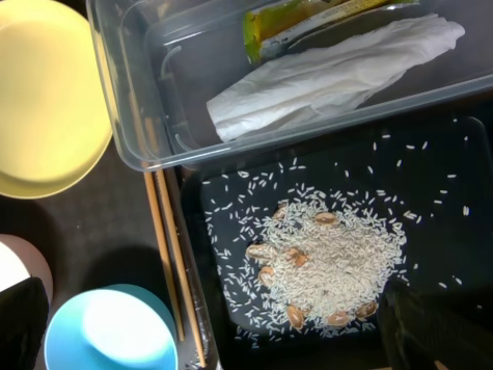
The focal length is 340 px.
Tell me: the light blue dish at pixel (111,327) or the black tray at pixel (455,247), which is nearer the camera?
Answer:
black tray
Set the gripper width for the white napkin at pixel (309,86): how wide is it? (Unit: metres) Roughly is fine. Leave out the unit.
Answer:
0.05
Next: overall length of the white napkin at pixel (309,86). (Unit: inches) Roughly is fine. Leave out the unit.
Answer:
8
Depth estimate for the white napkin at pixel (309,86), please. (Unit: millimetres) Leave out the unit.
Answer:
267
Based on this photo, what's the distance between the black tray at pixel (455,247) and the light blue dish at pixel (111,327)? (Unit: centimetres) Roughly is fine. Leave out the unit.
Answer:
32
